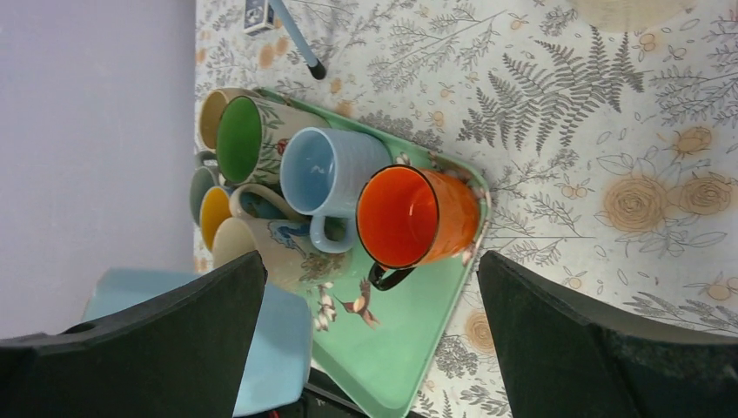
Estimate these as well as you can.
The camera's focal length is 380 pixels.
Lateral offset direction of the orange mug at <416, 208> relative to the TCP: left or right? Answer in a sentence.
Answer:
To bring the tool in line with the orange mug at <416, 208>, nudge it right.
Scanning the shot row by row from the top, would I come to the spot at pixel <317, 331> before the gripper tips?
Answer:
No.
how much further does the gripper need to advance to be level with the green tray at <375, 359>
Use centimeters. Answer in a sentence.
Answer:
The along-axis distance from the fingertips to the green tray at <375, 359> works out to 7.2 cm.
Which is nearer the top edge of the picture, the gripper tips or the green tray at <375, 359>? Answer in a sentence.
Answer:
The gripper tips are nearer the top of the picture than the green tray at <375, 359>.
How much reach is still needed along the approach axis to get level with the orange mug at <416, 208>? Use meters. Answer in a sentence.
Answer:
The orange mug at <416, 208> lies ahead of the gripper tips, along the gripper axis, by 0.175 m.
